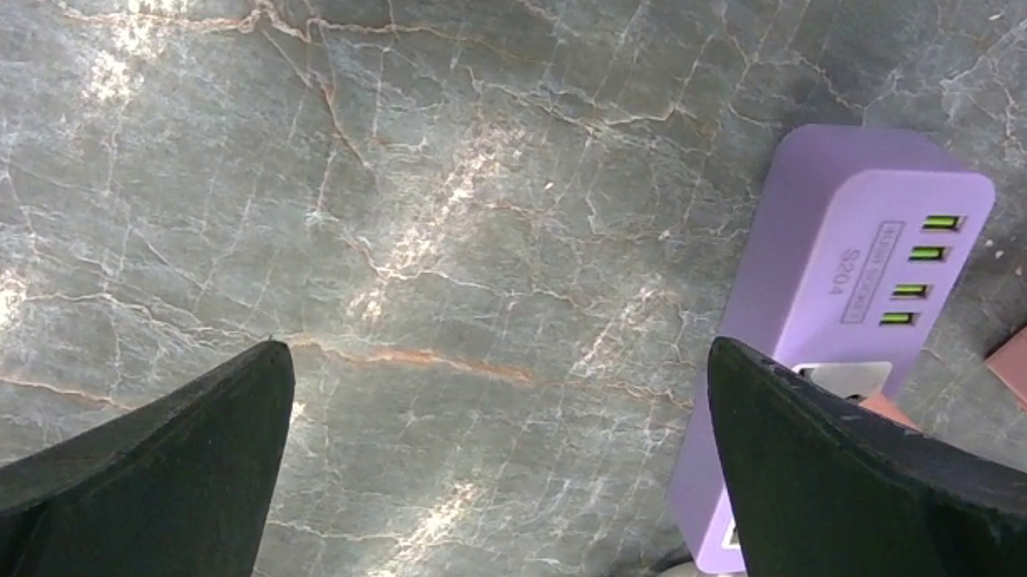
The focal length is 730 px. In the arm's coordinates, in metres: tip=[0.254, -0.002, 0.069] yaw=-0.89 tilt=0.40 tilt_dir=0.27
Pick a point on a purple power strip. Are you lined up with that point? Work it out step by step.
Purple power strip: pixel (872, 213)
Going straight down, the gripper lands at: (462, 226)
Offset right in the image ≈ 0.103 m
Offset up in the image ≈ 0.009 m
Image right, in the arm's axes = (cos(yaw), sin(yaw)) = (cos(-0.89), sin(-0.89)) = (0.629, -0.777)
Image up, in the arm's axes = (-sin(yaw), cos(yaw)) = (0.777, 0.629)
Move = offset right * image right + offset up * image up = 0.103 * (0.629, -0.777) + 0.009 * (0.777, 0.629) = (0.072, -0.074) m
Goal = tip + move = (0.254, -0.002) + (0.072, -0.074) = (0.326, -0.076) m
Distance to move = sqrt(0.072^2 + (-0.074)^2) = 0.103 m
Lined up (within 0.02 m)? 0.103 >= 0.02, so no
